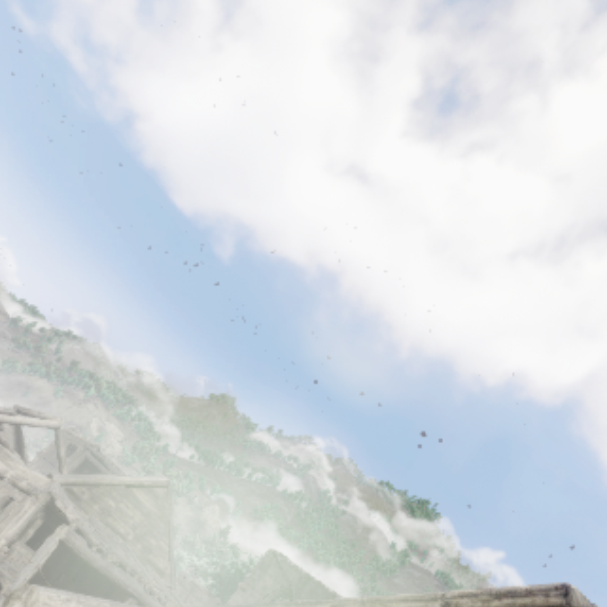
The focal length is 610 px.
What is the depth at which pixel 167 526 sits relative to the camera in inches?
990

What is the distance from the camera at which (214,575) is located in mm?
42805

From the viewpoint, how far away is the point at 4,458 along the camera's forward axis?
75.6ft

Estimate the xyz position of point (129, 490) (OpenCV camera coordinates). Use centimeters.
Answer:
(-692, 766, 2358)

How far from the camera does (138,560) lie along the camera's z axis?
891 inches

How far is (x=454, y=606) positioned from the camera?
672cm

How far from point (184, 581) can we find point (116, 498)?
19.6m

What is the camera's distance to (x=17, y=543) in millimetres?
19910

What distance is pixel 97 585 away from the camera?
22.3 m

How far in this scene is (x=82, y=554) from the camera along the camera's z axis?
63.8 ft

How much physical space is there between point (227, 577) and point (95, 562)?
3122 cm

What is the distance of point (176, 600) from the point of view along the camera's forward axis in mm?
25122

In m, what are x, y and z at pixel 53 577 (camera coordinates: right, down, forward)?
(-9.07, 10.10, 21.04)

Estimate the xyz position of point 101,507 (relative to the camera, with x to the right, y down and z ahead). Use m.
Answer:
(-7.80, 8.06, 22.76)
